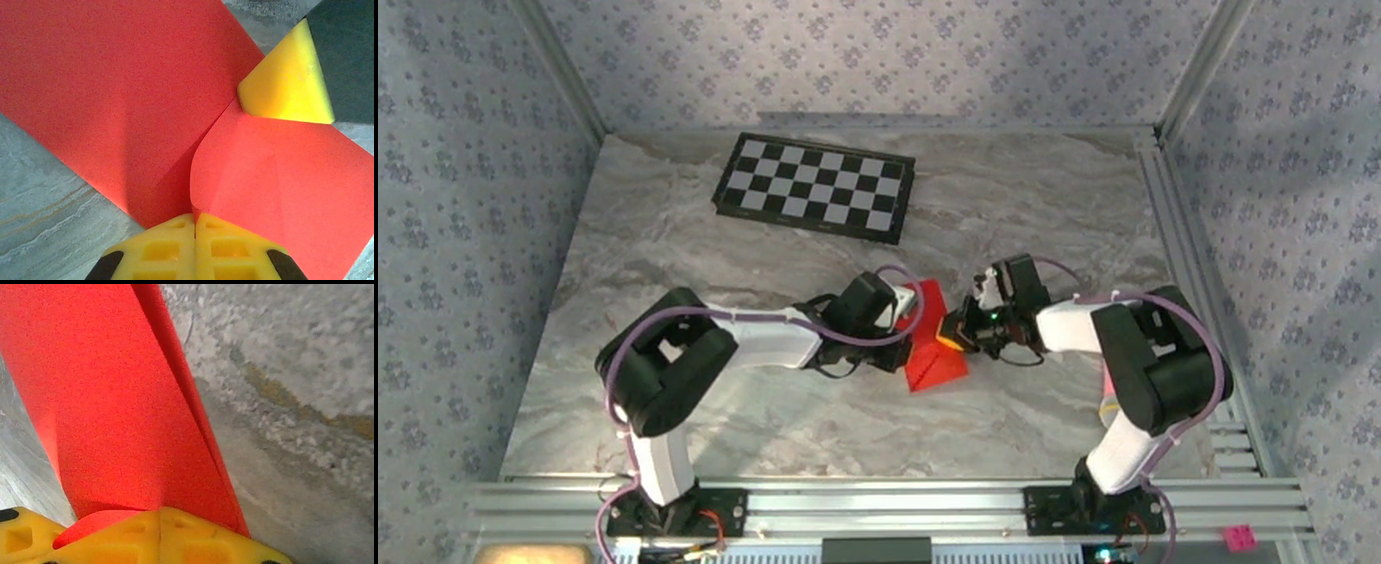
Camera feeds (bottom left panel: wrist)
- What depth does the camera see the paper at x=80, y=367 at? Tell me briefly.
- It's about 10 cm away.
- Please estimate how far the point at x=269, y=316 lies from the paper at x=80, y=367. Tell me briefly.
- 7 cm
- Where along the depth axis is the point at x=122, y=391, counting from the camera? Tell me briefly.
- It's about 9 cm away.
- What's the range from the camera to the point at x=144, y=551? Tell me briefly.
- Looks like 7 cm.
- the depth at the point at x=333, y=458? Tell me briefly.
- Approximately 6 cm.
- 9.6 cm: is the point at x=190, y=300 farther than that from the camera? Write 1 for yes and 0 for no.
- 0
